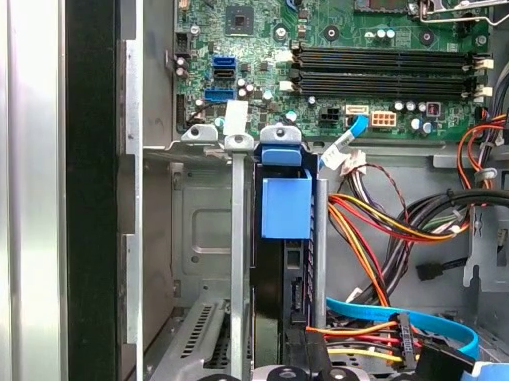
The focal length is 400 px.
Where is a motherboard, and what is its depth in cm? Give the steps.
Location: (312, 35)
Edge pixels: (175, 43), (488, 45)
Size in the image = sqrt((488 - 175)**2 + (45 - 43)**2) = 313 px
Actual size ~ 24.4 cm
Distance = focal length * actual size / size in the image = 400 * 24.4 / 313 = 31.2 cm
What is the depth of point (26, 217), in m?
0.320
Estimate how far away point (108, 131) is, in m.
0.148
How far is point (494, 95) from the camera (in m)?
0.306
